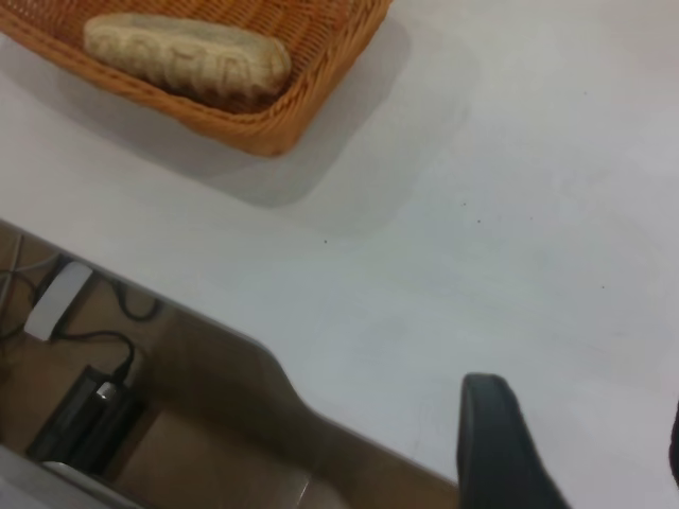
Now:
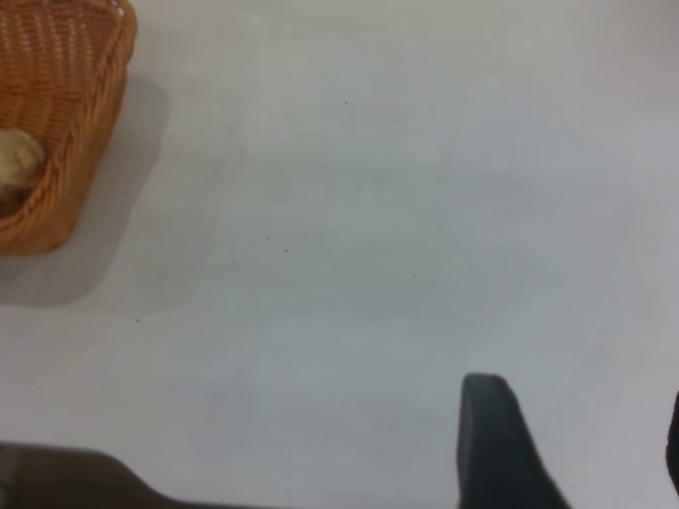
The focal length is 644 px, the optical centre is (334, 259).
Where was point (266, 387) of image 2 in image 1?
[423, 342]
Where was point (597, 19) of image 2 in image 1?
out of view
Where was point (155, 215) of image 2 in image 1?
[368, 151]
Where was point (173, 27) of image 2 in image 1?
out of view
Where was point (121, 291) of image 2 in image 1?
[319, 210]
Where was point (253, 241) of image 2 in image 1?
[450, 202]
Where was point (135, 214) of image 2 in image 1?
[350, 145]
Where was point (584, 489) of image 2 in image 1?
out of view
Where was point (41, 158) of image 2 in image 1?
[288, 70]
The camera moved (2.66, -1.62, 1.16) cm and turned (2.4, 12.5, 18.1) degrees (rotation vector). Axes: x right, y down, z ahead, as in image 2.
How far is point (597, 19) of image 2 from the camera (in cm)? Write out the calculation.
Same point in image 1: out of view, so can't triangulate
Estimated depth: about 55.4 cm
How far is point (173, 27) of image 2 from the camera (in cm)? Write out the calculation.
Same point in image 1: out of view, so can't triangulate
Estimated depth: about 53.4 cm
